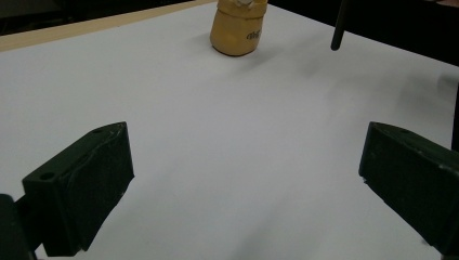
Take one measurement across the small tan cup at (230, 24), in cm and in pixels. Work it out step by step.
True size: about 7.5 cm
Opposite edges: (213, 20), (260, 31)
Apparent size = sqrt((260 - 213)^2 + (31 - 20)^2) = 48 px
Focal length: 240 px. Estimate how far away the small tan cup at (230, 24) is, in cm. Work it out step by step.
Distance from the camera = focal length * true size / apparent size = 240 * 7.5 / 48 = 37.5 cm
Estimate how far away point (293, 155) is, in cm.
23.4
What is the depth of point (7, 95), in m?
0.232
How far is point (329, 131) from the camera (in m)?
0.270
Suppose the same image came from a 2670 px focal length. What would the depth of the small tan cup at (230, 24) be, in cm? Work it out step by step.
Distance from the camera = focal length * true size / apparent size = 2670 * 7.5 / 48 = 417.2 cm
